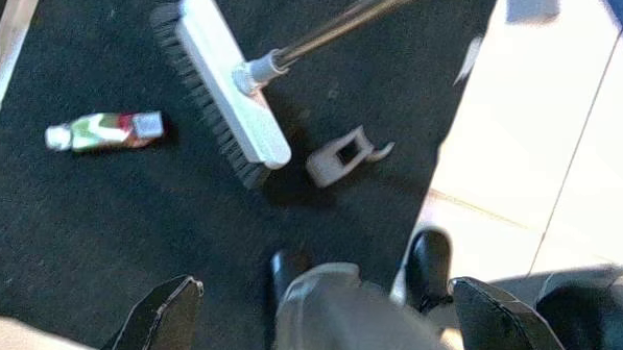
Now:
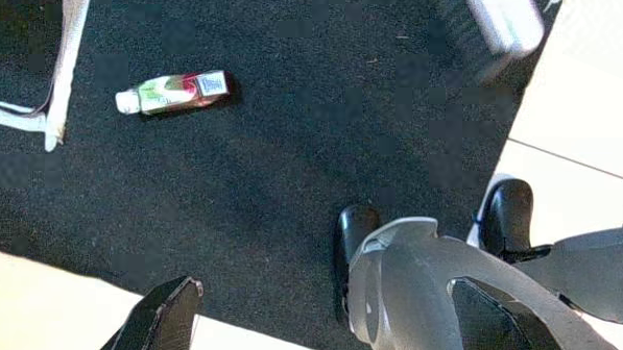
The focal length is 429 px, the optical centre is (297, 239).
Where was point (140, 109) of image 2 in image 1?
[71, 146]
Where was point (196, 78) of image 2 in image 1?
[132, 119]
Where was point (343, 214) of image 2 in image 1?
[276, 256]
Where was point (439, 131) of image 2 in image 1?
[367, 181]
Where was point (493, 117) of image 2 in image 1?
[414, 169]
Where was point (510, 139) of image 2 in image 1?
[430, 190]
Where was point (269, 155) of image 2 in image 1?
[203, 197]
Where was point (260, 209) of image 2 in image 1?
[192, 250]
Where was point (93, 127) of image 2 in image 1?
[19, 161]
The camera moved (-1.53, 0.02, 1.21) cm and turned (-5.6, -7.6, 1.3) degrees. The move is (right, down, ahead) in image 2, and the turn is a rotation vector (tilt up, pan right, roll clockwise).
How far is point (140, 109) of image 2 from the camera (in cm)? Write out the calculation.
Match in image 1: (71, 146)
Lens distortion: small
Corrected for the turn = (71, 146) rotated by (5.6, 7.6, -1.3) degrees = (132, 112)
Disparity in x = 132 − 140 = -8 px, too small to triangulate
Depth by eye ≈ 59.9 cm
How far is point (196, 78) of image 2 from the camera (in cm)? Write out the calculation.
Match in image 1: (132, 119)
Lens distortion: small
Corrected for the turn = (132, 119) rotated by (5.6, 7.6, -1.3) degrees = (187, 82)
Disparity in x = 187 − 196 = -9 px, too small to triangulate
Depth by eye ≈ 58.1 cm
